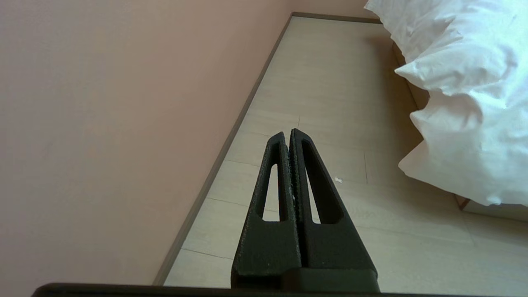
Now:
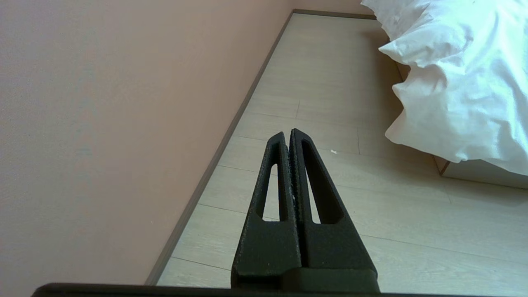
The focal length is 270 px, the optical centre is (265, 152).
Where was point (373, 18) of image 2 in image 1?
[378, 23]
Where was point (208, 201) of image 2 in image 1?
[194, 244]
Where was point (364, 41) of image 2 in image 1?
[368, 47]
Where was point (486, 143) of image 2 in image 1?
[526, 188]
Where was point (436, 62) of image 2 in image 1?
[468, 91]
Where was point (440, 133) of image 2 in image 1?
[469, 175]
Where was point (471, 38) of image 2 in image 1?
[514, 64]
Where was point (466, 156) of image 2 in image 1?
[499, 201]
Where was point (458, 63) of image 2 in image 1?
[496, 94]
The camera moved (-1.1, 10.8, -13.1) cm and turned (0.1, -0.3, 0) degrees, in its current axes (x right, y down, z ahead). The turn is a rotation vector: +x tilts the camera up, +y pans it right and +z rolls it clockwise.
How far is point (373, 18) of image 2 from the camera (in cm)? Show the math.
In image 1: (378, 23)
Lens distortion: small
With the camera's turn undone = (378, 23) rotated by (-0.1, 0.3, 0) degrees = (380, 23)
Disparity in x = 380 − 373 = 7 px, too small to triangulate
Depth ≈ 265.9 cm
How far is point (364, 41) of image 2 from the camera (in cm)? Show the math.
In image 1: (368, 47)
Lens distortion: small
With the camera's turn undone = (368, 47) rotated by (-0.1, 0.3, 0) degrees = (370, 47)
Disparity in x = 370 − 364 = 6 px, too small to triangulate
Depth ≈ 217.3 cm
